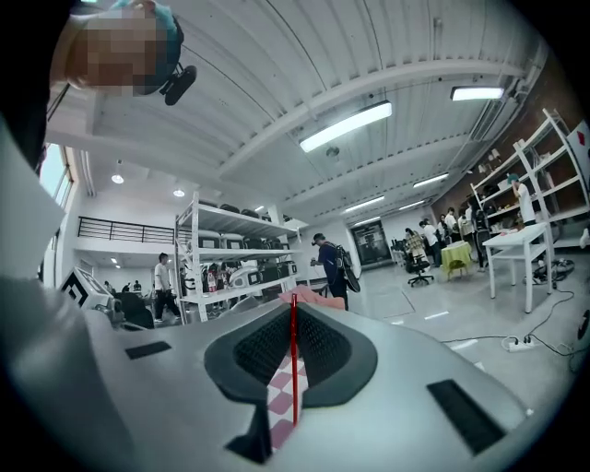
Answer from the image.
Question: What distance is there between point (362, 300) and point (312, 211)?
(A) 1.24 metres
(B) 3.32 metres
(C) 5.42 metres
(D) 2.03 metres
Answer: (B) 3.32 metres

Question: Out of point (355, 200) and point (392, 301), which one is the farther away?
(A) point (392, 301)
(B) point (355, 200)
Answer: (B) point (355, 200)

Question: Which one's nearer, point (418, 178) or point (382, 212)?
(A) point (382, 212)
(B) point (418, 178)
Answer: (B) point (418, 178)

